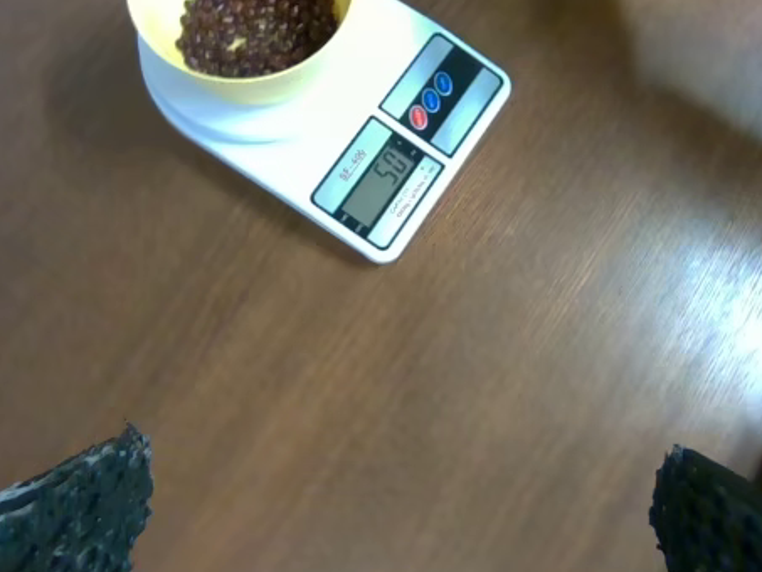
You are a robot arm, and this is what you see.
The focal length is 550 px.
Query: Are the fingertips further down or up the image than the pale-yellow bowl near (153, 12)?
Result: In the image, the fingertips appear further down.
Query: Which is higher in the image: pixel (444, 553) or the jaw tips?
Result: In the image, the jaw tips appear higher than pixel (444, 553).
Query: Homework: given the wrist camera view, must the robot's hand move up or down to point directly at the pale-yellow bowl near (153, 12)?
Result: Up from the camera's view.
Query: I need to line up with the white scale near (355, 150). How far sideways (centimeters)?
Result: Something like 3.4 cm to the left.
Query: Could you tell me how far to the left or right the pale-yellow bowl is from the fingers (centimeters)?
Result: 13.9 cm to the left.
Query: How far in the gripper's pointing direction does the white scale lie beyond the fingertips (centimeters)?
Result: About 26.3 cm along the axis.
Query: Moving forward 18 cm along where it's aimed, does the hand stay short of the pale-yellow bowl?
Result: yes
